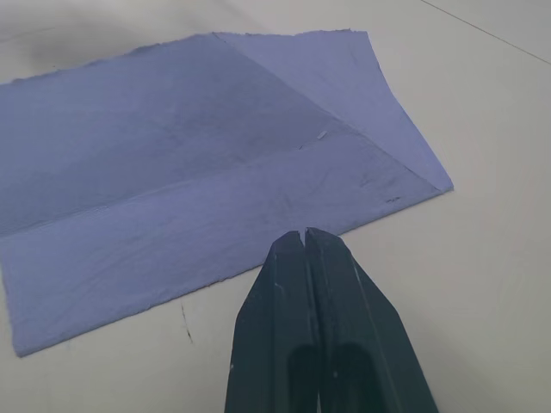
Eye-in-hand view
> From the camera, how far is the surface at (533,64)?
0.217 meters
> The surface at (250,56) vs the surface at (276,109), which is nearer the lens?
The surface at (276,109)
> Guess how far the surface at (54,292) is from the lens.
0.100 meters
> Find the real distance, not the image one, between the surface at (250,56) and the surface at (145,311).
0.157 meters
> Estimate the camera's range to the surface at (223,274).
0.104 meters
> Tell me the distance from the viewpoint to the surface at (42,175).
0.128 meters
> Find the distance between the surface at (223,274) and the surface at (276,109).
0.092 meters
